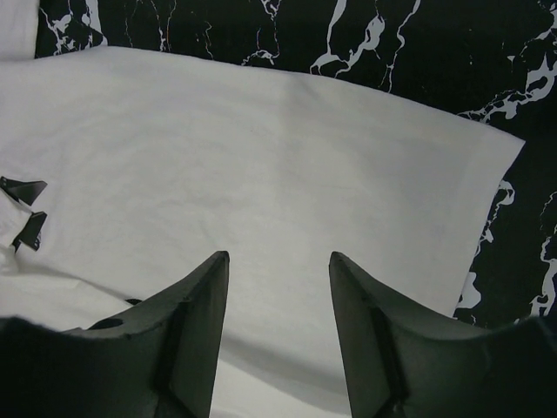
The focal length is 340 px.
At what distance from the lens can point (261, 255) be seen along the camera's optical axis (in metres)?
0.287

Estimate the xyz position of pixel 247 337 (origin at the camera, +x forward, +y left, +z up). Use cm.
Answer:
(31.5, 3.2, -11.6)

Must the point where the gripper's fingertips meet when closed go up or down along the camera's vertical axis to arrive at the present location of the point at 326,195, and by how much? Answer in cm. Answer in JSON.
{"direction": "up", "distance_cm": 3.2}

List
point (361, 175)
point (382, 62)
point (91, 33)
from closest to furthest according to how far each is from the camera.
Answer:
point (382, 62) → point (361, 175) → point (91, 33)

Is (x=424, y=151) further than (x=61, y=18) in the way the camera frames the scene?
No

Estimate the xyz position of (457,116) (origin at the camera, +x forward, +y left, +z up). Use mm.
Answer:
(223, -116, 64)

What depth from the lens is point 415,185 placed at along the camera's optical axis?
241 millimetres

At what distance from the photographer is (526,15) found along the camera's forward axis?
0.200 metres

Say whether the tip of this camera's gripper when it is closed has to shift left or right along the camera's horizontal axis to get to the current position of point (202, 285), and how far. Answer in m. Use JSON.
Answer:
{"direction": "left", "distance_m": 0.022}

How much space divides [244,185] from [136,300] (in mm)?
169

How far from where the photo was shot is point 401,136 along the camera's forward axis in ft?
0.769

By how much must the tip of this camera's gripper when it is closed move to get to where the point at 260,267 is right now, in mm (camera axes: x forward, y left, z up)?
(141, 16, -27)

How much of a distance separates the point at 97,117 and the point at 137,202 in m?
0.079

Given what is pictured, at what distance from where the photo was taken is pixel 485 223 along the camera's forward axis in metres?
0.236

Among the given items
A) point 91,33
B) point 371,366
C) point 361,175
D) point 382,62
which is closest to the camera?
point 371,366

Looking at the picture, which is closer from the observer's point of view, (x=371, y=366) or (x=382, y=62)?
(x=371, y=366)

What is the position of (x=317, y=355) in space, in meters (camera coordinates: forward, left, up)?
(0.302, -0.031, -0.127)

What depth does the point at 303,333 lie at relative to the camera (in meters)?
0.299

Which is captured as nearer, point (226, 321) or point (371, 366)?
point (371, 366)

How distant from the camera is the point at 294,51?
238 mm

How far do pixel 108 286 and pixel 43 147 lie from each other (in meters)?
0.145

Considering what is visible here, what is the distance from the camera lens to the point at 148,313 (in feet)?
0.264

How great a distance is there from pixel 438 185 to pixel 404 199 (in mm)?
25

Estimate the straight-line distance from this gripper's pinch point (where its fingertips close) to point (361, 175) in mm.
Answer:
125

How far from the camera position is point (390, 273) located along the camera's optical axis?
26.3 centimetres

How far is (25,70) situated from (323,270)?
0.312 m

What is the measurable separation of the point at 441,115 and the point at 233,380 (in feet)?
0.976
